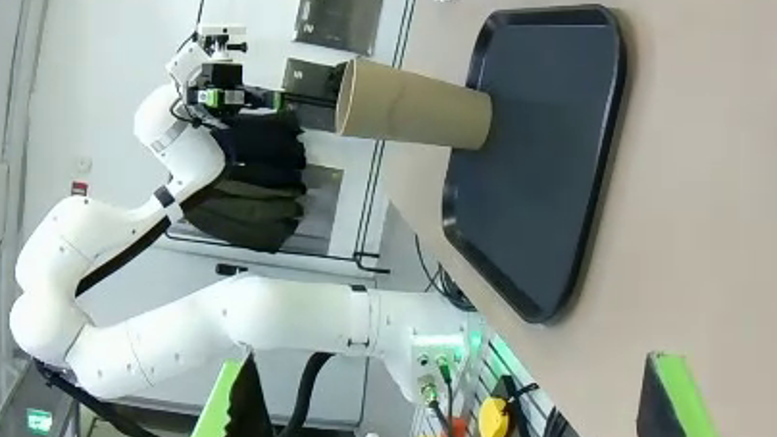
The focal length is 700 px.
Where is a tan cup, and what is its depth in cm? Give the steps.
Position in the image: (391, 104)
Edges: (407, 141), (423, 75)
Size in pixels = √((423 − 407)² + (141 − 75)²) = 68 px
Physical size ≈ 7.1 cm
Depth = focal length × physical size ÷ size in pixels = 700 × 7.1 ÷ 68 = 73.1 cm
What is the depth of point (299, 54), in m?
4.338
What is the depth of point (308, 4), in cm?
427.9
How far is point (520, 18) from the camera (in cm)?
69.9
